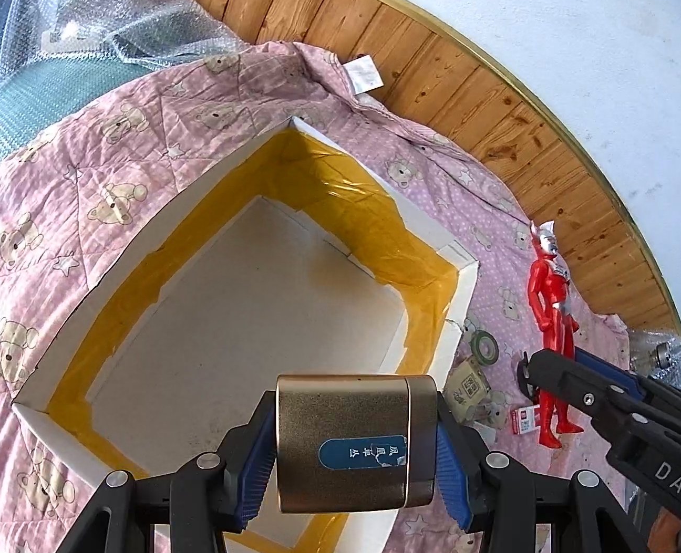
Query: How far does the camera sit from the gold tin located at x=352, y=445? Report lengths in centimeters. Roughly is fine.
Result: about 9 centimetres
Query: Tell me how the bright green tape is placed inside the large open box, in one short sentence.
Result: The tape inside the box is yellow, not green, and it runs along the inner walls.
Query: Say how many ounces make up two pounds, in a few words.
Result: 32 ounces
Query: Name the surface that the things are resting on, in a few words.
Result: A pink quilt with bears
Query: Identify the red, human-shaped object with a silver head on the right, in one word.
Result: Figurine
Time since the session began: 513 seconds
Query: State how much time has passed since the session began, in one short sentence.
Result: 513 seconds have passed since the session began.
